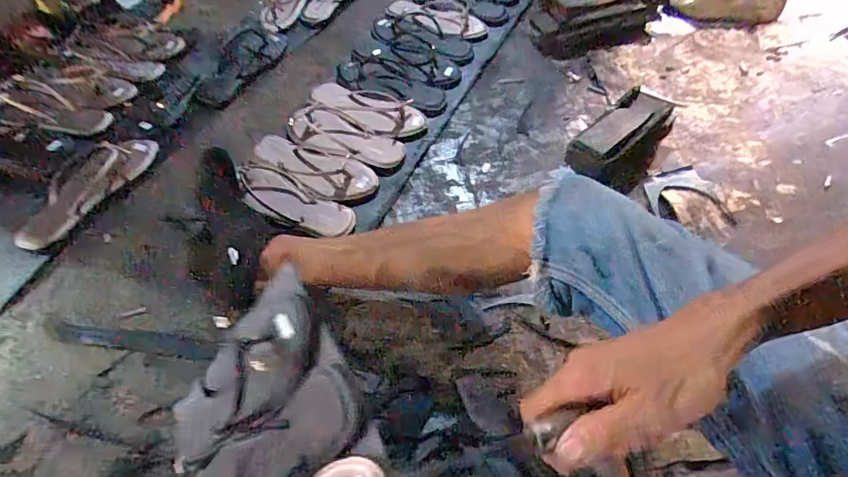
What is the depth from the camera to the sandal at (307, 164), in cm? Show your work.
Edge pixels: (252, 151), (377, 190)
True span across the view ≈ 21.7 cm
Span in the image = sqrt((377 - 252)^2 + (190 - 151)^2) = 131 px
Focal length ≈ 460 px
Depth = focal length * true span / span in the image = 460 * 21.7 / 131 = 76.2 cm
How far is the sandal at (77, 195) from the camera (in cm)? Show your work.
Edge pixels: (16, 246), (145, 140)
True span across the view ≈ 27.4 cm
Span in the image = sqrt((145 - 16)^2 + (246 - 140)^2) = 167 px
Depth = focal length * true span / span in the image = 460 * 27.4 / 167 = 75.5 cm
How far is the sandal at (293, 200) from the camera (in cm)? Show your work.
Edge pixels: (238, 173), (353, 230)
True span across the view ≈ 20.2 cm
Span in the image = sqrt((353 - 238)^2 + (230 - 173)^2) = 128 px
Depth = focal length * true span / span in the image = 460 * 20.2 / 128 = 72.6 cm
